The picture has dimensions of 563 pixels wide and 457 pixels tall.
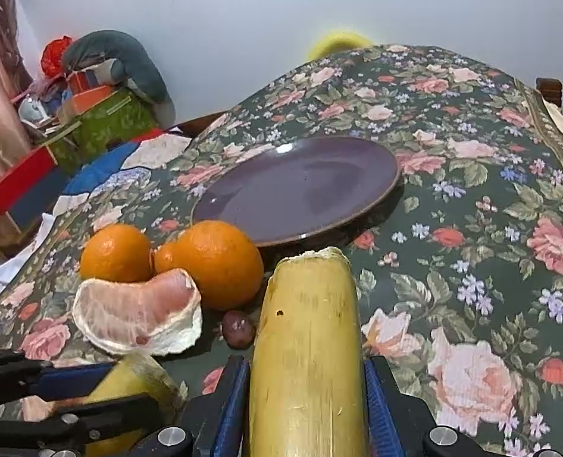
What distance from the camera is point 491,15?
1103 mm

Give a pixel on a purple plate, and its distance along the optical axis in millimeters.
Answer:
[302,188], 348 millimeters

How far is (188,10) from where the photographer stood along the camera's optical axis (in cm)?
144.3

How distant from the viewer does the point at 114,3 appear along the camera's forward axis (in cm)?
147.1

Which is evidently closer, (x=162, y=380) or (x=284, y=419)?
(x=284, y=419)

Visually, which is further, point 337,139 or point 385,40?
point 385,40

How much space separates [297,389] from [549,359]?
165 millimetres

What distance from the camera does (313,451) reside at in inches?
3.06

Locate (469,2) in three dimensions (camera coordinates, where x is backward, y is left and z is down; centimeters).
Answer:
(-110.7, -70.2, -91.9)

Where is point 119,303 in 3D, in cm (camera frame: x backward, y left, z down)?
(-23.2, 11.2, 4.8)

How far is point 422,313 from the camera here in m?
0.196

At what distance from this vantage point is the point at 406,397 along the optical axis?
3.49 inches

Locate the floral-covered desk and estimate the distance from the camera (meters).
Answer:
(493, 301), 0.195 meters

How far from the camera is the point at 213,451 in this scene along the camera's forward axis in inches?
2.75

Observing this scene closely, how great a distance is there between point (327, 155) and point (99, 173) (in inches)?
36.10

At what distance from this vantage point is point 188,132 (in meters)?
1.126

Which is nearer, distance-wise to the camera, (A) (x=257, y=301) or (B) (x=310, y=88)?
(A) (x=257, y=301)

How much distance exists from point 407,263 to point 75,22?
2.166 meters

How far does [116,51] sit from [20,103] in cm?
66.4
